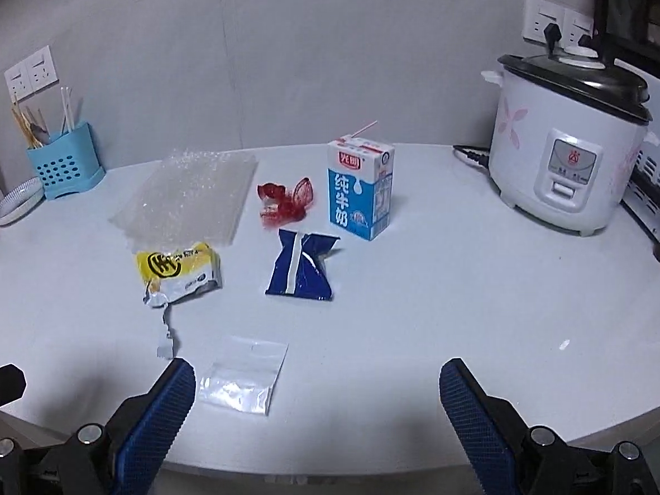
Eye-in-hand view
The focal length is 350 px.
Operator: Would the blue milk carton located at (x=360, y=165) be too wide for fingers opened to 3.9 cm?
a. No
b. Yes
Robot: b
Operator: I need the blue packet at the rice cooker. Do I move it left or right in the picture?
a. left
b. right
Robot: b
Operator: The blue milk carton located at (x=360, y=165) remains still. In the picture, must the blue packet travel down or up to get to it?
a. up
b. down
Robot: a
